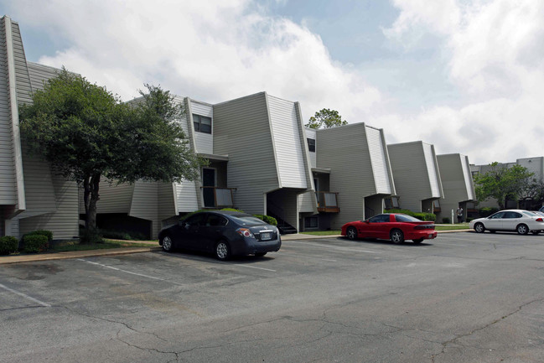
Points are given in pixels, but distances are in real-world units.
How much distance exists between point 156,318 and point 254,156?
17053 mm

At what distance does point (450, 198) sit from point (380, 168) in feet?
53.2

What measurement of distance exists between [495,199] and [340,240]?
3730 centimetres

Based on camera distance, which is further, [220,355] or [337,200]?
[337,200]

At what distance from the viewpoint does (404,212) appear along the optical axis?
31922 mm

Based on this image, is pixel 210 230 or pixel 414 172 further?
pixel 414 172

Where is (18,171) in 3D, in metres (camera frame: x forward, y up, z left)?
(13.01, 0.31, 7.84)

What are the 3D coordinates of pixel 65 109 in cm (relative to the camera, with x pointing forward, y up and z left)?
(1392, 238, 681)

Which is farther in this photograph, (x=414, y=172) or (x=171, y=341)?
(x=414, y=172)

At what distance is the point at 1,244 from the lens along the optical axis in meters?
12.5

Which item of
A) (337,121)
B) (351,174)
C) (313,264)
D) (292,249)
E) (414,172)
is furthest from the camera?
(337,121)

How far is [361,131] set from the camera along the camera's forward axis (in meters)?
29.3

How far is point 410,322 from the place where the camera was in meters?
6.09

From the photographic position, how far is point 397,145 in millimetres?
38312

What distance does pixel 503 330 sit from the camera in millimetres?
5707

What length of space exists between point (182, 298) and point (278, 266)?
4.29 metres

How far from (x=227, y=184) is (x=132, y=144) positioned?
10.1 m

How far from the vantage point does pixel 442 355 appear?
4773 mm

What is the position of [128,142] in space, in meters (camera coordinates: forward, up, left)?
(14.35, 1.31, 4.88)

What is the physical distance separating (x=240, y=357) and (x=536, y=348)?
11.5 ft

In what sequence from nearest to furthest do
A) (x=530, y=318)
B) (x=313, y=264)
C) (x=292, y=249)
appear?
(x=530, y=318) < (x=313, y=264) < (x=292, y=249)

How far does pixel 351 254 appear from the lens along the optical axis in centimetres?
1466

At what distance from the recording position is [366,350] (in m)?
4.90
